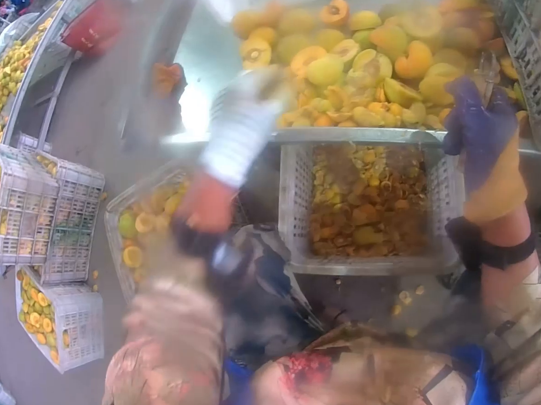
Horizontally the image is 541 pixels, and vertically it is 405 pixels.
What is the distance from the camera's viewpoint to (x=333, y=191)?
75.4 cm

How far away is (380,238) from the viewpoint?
2.341 feet

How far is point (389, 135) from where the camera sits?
0.339 m

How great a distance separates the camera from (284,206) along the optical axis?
553 millimetres

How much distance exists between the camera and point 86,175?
1.017 metres

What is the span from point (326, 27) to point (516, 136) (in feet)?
1.207

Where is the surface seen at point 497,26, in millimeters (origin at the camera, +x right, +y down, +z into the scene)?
(387, -314, 299)

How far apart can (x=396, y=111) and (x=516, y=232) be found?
0.725 feet

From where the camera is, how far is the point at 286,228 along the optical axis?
54.5cm

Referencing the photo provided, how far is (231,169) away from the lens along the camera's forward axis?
0.901ft

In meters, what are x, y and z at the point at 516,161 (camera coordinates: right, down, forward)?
(0.239, -0.039, 0.197)

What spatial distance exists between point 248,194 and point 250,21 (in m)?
0.505

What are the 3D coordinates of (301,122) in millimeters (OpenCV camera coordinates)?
(44, -116, 393)

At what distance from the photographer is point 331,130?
360mm

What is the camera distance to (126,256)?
0.704 m
